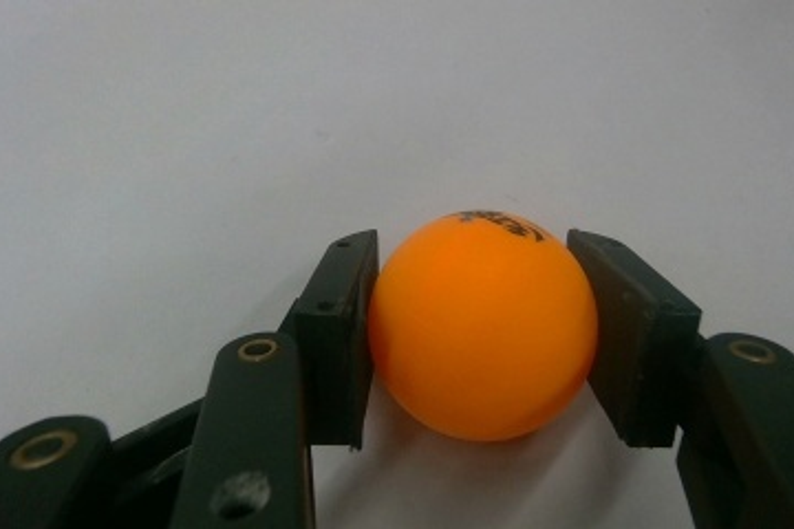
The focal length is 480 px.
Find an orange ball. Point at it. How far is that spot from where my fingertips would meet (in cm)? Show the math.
Where the fingertips would meet: pixel (466, 273), depth ≈ 11.2 cm
Orange ball: pixel (484, 320), depth ≈ 6.7 cm
Forward = object depth - fingertip depth = 6.7 - 11.2 = -4.5 cm
Right of the fingertips ≈ -0.1 cm
Down from the fingertips ≈ 0.6 cm
Distance = √(forward² + right² + down²) = √((-4.5)² + (-0.1)² + 0.6²) = 4.5 cm
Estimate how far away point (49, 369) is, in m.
0.105
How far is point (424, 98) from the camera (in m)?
0.146
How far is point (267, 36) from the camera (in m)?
0.161
